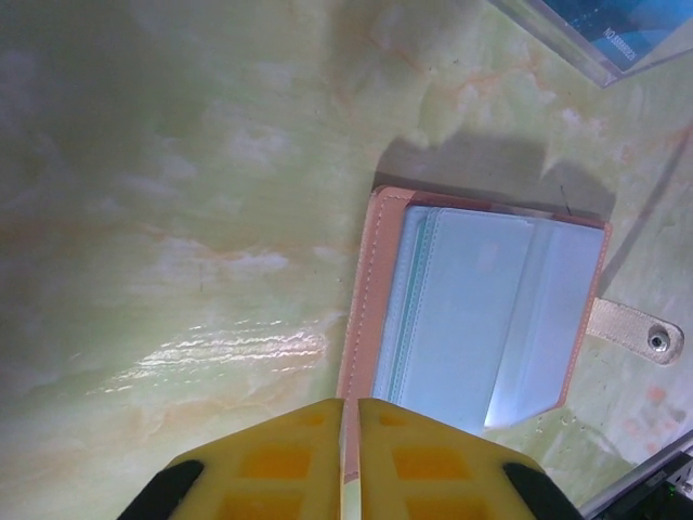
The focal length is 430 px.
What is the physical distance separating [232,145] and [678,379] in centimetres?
45.8

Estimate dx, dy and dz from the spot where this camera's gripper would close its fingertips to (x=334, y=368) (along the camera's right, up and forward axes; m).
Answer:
(-0.005, -0.007, 0.047)

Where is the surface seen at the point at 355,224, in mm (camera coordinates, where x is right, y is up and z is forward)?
(3, 11, 132)

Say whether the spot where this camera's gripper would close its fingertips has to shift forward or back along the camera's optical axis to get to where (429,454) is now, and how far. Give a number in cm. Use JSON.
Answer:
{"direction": "back", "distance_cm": 2.4}

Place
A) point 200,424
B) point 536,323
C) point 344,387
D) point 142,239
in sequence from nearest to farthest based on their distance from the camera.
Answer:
point 142,239 < point 200,424 < point 344,387 < point 536,323

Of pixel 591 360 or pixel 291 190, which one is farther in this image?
pixel 591 360

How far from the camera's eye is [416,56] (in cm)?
13.0

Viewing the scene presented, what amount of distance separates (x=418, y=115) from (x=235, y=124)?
0.199 ft

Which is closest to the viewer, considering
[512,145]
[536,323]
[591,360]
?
[512,145]

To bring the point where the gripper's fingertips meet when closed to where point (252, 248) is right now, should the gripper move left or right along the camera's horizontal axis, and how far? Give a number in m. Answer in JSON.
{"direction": "left", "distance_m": 0.026}

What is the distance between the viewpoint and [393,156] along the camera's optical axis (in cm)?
13.4

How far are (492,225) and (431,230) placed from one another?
2.9cm

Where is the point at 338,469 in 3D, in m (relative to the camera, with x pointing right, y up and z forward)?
(-0.001, -0.032, 0.064)

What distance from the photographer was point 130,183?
94 mm

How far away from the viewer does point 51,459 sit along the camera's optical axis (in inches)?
3.91

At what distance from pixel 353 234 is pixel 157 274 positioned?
58 mm

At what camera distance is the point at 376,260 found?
13.3 cm

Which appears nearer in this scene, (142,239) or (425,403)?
(142,239)

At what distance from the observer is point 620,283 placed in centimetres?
25.9

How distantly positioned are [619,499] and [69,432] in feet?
1.454

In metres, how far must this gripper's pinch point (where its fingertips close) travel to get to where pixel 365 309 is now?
0.043

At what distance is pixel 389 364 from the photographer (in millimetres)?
144

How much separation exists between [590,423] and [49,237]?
0.328 meters

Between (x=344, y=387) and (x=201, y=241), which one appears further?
(x=344, y=387)

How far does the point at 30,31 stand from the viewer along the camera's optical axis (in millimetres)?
78

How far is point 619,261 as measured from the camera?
0.249 metres

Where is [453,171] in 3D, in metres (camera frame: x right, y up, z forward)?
(0.038, 0.031, 0.151)
